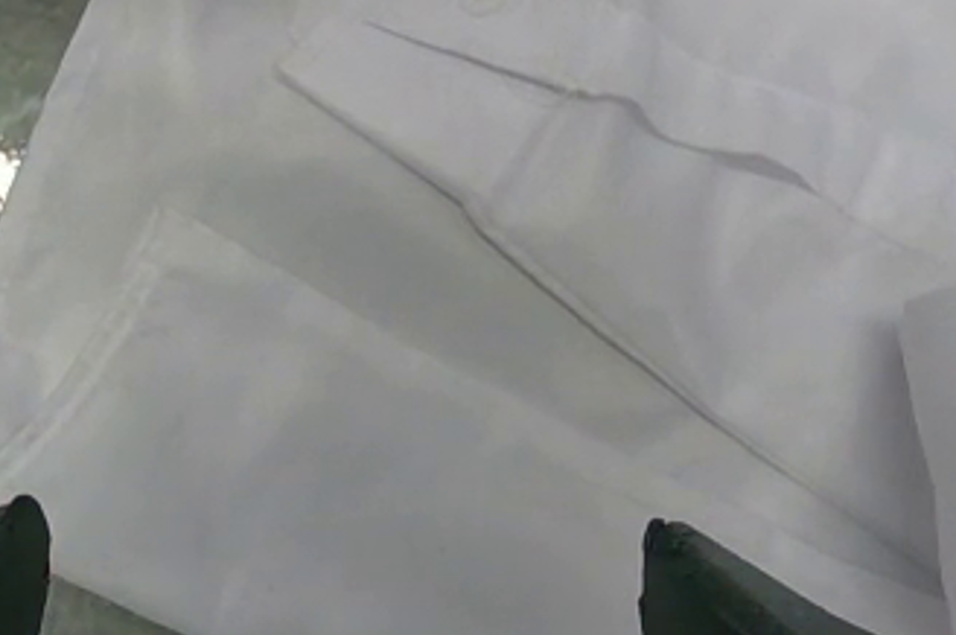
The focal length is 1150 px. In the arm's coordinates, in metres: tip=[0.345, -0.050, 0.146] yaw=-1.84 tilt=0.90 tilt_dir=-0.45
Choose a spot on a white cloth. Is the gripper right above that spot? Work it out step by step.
White cloth: at (677, 62)
Going straight down, the gripper lands at: (250, 475)
Offset right in the image ≈ 0.109 m
Offset up in the image ≈ 0.107 m
Image right, in the arm's axes = (cos(yaw), sin(yaw)) = (cos(-1.84), sin(-1.84)) = (-0.266, -0.964)
Image up, in the arm's axes = (-sin(yaw), cos(yaw)) = (0.964, -0.266)
Move = offset right * image right + offset up * image up = 0.109 * (-0.266, -0.964) + 0.107 * (0.964, -0.266) = (0.074, -0.134) m
New position = tip + move = (0.345, -0.050) + (0.074, -0.134) = (0.419, -0.184) m
Length of the move = sqrt(0.074^2 + (-0.134)^2) = 0.153 m
Lined up (within 0.02 m)? 0.153 >= 0.02, so no
